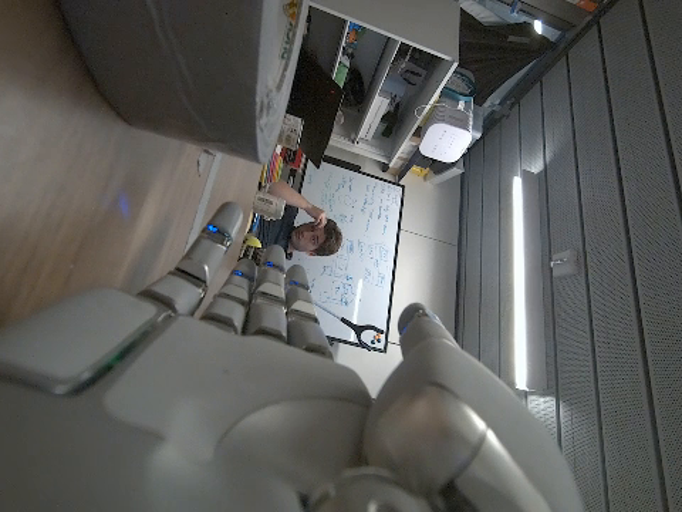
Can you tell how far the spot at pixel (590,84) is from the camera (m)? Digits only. 1.936
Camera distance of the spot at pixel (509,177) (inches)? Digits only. 94.7
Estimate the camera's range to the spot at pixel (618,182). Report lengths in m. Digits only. 1.611
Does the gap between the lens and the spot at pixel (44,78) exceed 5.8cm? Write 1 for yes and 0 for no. 1
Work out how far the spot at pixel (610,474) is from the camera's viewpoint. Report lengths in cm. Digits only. 132.1
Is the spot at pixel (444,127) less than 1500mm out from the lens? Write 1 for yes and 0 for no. 0
